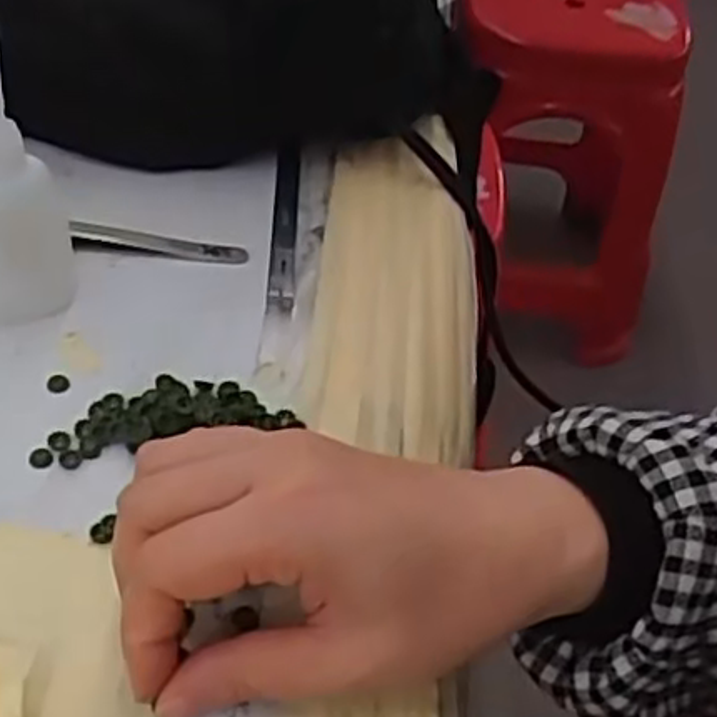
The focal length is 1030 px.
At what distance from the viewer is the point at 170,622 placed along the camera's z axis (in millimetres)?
274

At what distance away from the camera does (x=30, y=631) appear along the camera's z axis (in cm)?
30.4

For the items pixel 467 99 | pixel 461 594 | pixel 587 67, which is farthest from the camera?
pixel 587 67

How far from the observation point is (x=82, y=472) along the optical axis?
1.150 ft

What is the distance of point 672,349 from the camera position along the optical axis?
5.919ft

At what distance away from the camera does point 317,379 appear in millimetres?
393

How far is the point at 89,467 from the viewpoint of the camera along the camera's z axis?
13.86 inches

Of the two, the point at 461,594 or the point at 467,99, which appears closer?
the point at 461,594

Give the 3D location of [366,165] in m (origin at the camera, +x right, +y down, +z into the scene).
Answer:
(0.002, -0.092, 0.501)

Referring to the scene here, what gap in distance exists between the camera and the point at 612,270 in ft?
5.069

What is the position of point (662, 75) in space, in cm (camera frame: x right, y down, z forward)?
(38.3, -35.9, 137.1)

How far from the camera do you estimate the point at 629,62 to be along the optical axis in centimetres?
136.2

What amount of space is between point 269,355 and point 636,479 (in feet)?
0.492

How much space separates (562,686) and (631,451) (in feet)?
0.256

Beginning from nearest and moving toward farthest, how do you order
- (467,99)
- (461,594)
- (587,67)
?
(461,594) → (467,99) → (587,67)

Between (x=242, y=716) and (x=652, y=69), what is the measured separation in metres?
1.245

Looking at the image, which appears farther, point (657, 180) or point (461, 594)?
point (657, 180)

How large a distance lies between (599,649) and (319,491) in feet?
0.376

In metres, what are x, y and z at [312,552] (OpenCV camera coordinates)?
(-0.012, 0.051, 0.264)

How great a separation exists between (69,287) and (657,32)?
3.894 ft

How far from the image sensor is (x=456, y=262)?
1.540 ft

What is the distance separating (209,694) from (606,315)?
137.1cm
